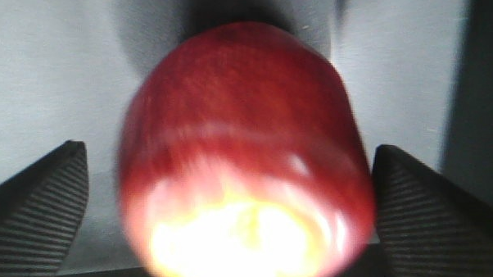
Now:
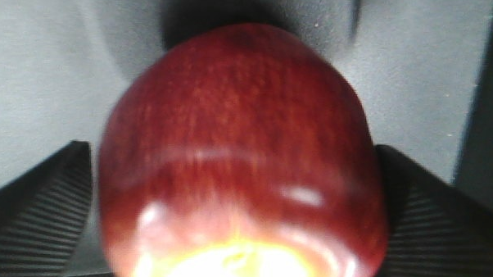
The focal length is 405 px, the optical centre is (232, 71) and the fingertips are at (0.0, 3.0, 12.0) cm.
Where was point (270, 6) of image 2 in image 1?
[264, 9]
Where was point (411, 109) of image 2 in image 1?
[395, 105]
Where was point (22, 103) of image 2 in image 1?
[38, 100]
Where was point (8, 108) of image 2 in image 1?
[25, 105]
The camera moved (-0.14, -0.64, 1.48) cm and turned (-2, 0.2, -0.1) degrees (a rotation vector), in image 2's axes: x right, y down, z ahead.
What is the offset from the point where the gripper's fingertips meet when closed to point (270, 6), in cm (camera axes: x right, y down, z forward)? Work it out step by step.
Match in image 1: (264, 9)
Lens distortion: small
Without the rotation = (264, 9) rotated by (2, -0.2, 0.1) degrees = (263, -5)
Parallax in y = -5 - 6 = -11 px
Pixels from centre = -5 - 71 = -76 px
Depth = (focal length * move down - pixels from centre * move ahead) / parallax = (405 * (-0.64) - (-76) * 1.48) / (-11) = (-259.2 - (-112.48)) / (-11) = -146.72 / (-11) = 13.3 cm
Right of the camera = (x - centre x) * depth / focal length = (270 - 232) * 13.3 / 405 = 1.2 cm
Down from the camera = (y - centre y) * depth / focal length = (6 - 71) * 13.3 / 405 = -2.1 cm
Offset = (right, down, depth) - fingertips = (1.2, -2.1, 13.3) - (0.0, 3.0, 12.0) = (1.2, -5.1, 1.3) cm
Is that point where the fingertips would close? no
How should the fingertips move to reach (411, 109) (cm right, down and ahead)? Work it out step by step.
Match in image 1: (395, 105)
Lens distortion: small
Without the rotation = (395, 105) rotated by (2, -0.2, 0.1) degrees = (393, 91)
Parallax in x = 393 - 411 = -18 px
Pixels from centre = 393 - 232 = 161 px
Depth = (focal length * move right - pixels from centre * move ahead) / parallax = (405 * (-0.14) - 161 * 1.48) / (-18) = (-56.7 - 238.28) / (-18) = -294.98 / (-18) = 16.4 cm
Right of the camera = (x - centre x) * depth / focal length = (411 - 232) * 16.4 / 405 = 7.2 cm
Down from the camera = (y - centre y) * depth / focal length = (109 - 71) * 16.4 / 405 = 1.5 cm
Offset = (right, down, depth) - fingertips = (7.2, 1.5, 16.4) - (0.0, 3.0, 12.0) = (7.2, -1.5, 4.4) cm
Is that point where the fingertips would close? no
